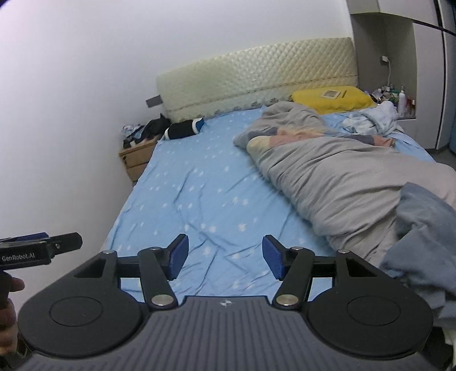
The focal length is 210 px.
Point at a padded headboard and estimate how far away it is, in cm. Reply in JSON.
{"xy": [256, 77], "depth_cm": 146.5}
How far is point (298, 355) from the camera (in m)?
0.034
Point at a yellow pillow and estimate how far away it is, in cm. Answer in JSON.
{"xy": [331, 98], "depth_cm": 123.4}
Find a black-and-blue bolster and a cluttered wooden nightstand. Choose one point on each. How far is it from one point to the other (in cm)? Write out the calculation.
Black-and-blue bolster: pixel (185, 129), depth ≈ 151.3 cm
Cluttered wooden nightstand: pixel (137, 160), depth ≈ 166.2 cm
Gap in the image plane ≈ 49.1 cm
Depth gap = 166.2 - 151.3 = 14.9 cm
Distance = √(gap in the image plane² + depth gap²) = √(49.1² + 14.9²) = 51.3 cm
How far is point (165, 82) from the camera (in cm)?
155.4
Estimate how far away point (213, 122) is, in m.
1.602
